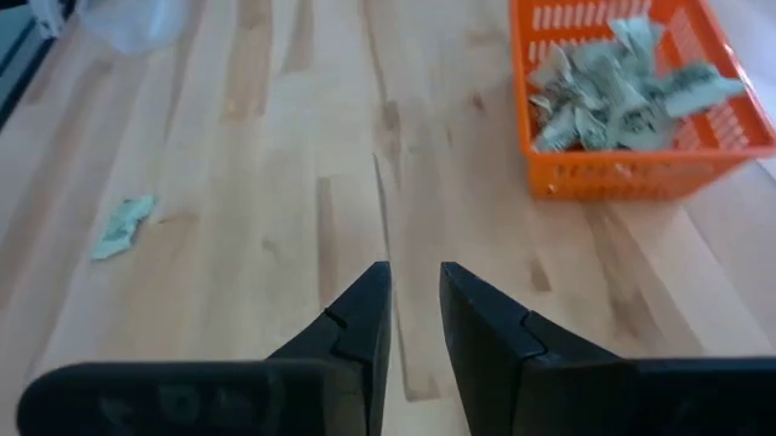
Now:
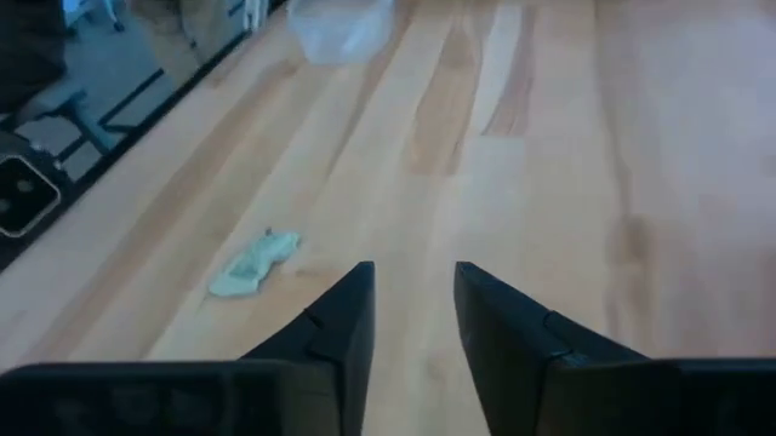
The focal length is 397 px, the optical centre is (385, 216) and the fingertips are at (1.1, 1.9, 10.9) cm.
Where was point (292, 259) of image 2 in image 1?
[153, 213]
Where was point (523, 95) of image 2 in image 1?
[307, 37]
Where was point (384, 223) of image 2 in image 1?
[218, 165]
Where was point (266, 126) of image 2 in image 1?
[99, 122]
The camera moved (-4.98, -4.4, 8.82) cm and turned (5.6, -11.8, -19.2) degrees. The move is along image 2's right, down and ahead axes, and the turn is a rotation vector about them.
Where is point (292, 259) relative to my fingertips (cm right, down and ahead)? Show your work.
Same point in image 1: (153, 213)
Lens distortion: small
With the camera's turn undone = (153, 213) rotated by (-5.6, 11.8, 19.2) degrees = (258, 193)
Disparity in y = 193 - 259 = -66 px
Pixels from centre = 193 - 216 = -23 px
Depth = (focal length * move down - pixels from centre * move ahead) / disparity = (397 * (-4.4) - (-23) * 8.82) / (-66) = (-1746.8 - (-202.86)) / (-66) = -1543.94 / (-66) = 23.4 cm
Right of the camera = (x - centre x) * depth / focal length = (292 - 385) * 23.4 / 397 = -5.5 cm
Down from the camera = (y - centre y) * depth / focal length = (259 - 216) * 23.4 / 397 = 2.5 cm
Offset = (right, down, depth) - fingertips = (-5.5, 2.5, 23.4) - (1.1, 1.9, 10.9) = (-6.6, 0.6, 12.5) cm
Would closing now pinch that exact spot? no
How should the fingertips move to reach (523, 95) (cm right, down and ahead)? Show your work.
Same point in image 1: (307, 37)
Lens distortion: small
With the camera's turn undone = (307, 37) rotated by (-5.6, 11.8, 19.2) degrees = (444, 80)
Disparity in x = 444 - 523 = -79 px
Pixels from centre = 444 - 385 = 59 px
Depth = (focal length * move right - pixels from centre * move ahead) / disparity = (397 * (-4.98) - 59 * 8.82) / (-79) = (-1977.06 - 520.38) / (-79) = -2497.44 / (-79) = 31.6 cm
Right of the camera = (x - centre x) * depth / focal length = (523 - 385) * 31.6 / 397 = 11.0 cm
Down from the camera = (y - centre y) * depth / focal length = (95 - 216) * 31.6 / 397 = -9.6 cm
Offset = (right, down, depth) - fingertips = (11.0, -9.6, 31.6) - (1.1, 1.9, 10.9) = (9.9, -11.5, 20.7) cm
Would closing now pinch that exact spot? no
